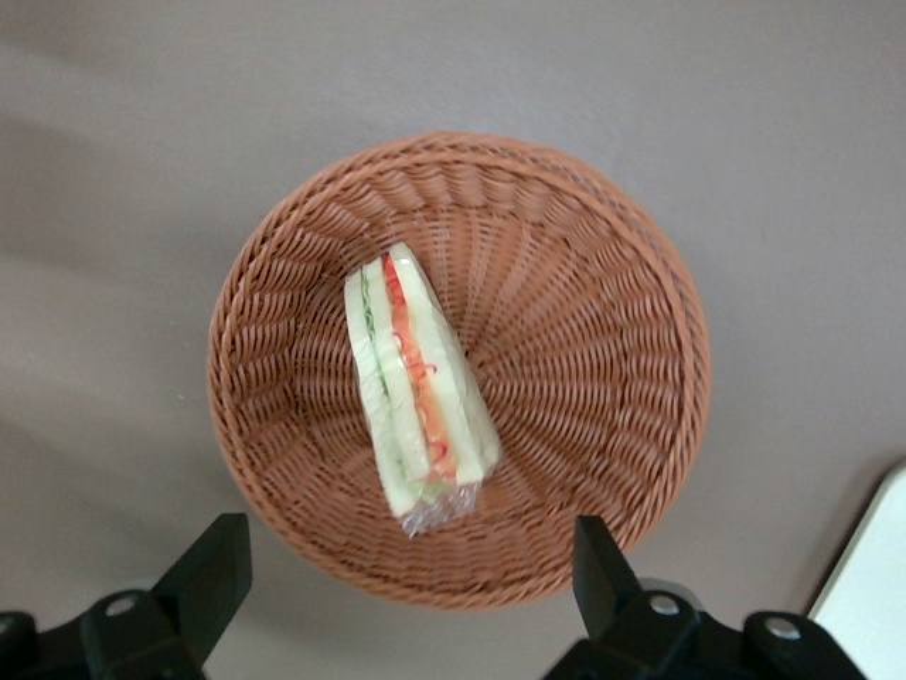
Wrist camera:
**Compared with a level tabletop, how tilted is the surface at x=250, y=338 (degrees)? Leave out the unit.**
59

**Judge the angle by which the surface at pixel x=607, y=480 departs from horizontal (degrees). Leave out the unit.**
62

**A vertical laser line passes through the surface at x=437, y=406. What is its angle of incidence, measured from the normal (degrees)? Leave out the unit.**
42

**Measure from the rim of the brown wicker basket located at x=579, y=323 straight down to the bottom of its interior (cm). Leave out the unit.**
5

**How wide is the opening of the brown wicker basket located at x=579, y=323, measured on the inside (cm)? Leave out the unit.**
27

